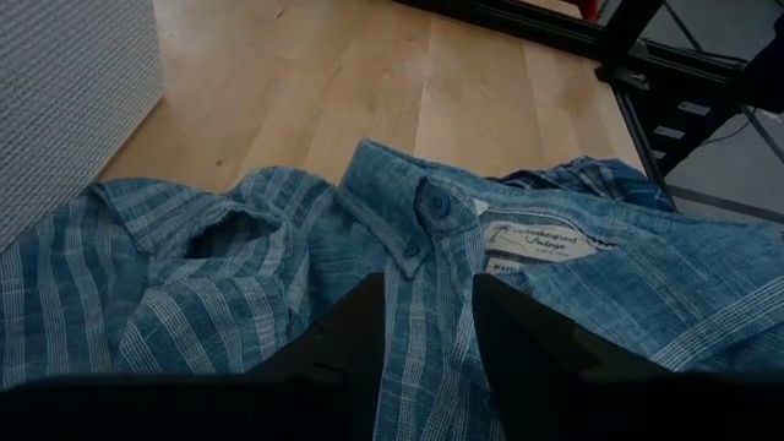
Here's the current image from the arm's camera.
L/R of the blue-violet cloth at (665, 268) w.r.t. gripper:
right
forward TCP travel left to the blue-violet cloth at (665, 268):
1.4 inches
